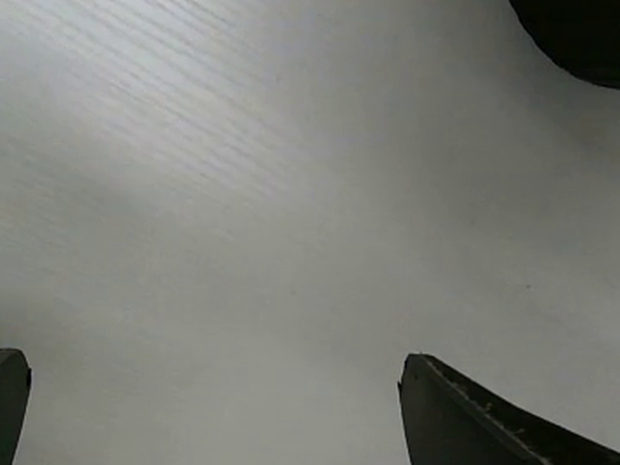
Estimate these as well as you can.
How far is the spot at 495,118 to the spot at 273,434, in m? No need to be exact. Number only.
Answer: 0.18
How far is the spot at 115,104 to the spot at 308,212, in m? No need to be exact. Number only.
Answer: 0.10
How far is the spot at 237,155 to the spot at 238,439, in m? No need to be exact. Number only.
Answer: 0.13
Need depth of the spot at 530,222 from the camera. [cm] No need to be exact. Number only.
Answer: 36
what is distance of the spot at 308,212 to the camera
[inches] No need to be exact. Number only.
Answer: 12
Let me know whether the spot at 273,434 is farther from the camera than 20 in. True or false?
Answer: False
